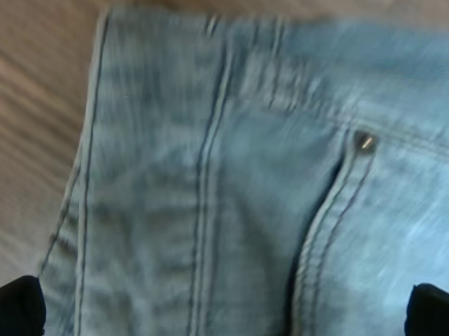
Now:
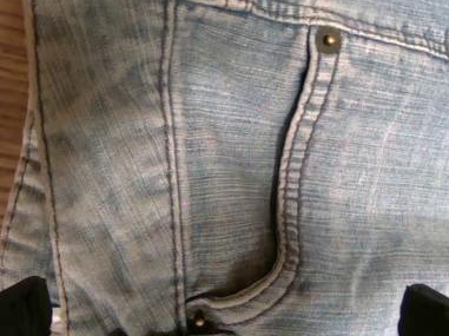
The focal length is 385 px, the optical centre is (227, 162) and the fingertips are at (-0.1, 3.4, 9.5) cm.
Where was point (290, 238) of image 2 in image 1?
[303, 327]
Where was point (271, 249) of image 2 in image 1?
out of view
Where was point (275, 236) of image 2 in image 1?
[288, 322]
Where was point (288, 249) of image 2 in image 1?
out of view
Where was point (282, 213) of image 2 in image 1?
[297, 300]
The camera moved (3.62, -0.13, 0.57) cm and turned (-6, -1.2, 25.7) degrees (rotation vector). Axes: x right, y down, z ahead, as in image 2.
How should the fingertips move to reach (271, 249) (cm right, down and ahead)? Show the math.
Same point in image 1: out of view, so can't triangulate
Depth by eye ≈ 16.2 cm
Right of the camera = (x - centre x) · depth / focal length = (271 - 227) · 16.2 / 385 = 1.9 cm
Down from the camera = (y - centre y) · depth / focal length = (249 - 162) · 16.2 / 385 = 3.7 cm
From the fingertips = (right, down, depth) - fingertips = (1.9, 3.7, 16.2) - (-0.1, 3.4, 9.5) = (2.0, 0.3, 6.7) cm
Between the fingers? no
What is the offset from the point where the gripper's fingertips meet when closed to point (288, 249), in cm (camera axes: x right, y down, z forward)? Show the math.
Same point in image 1: out of view, so can't triangulate
Depth by eye ≈ 16.0 cm
Right of the camera = (x - centre x) · depth / focal length = (288 - 227) · 16.0 / 385 = 2.5 cm
Down from the camera = (y - centre y) · depth / focal length = (249 - 162) · 16.0 / 385 = 3.6 cm
From the fingertips = (right, down, depth) - fingertips = (2.5, 3.6, 16.0) - (-0.1, 3.4, 9.5) = (2.6, 0.2, 6.5) cm
Between the fingers? no
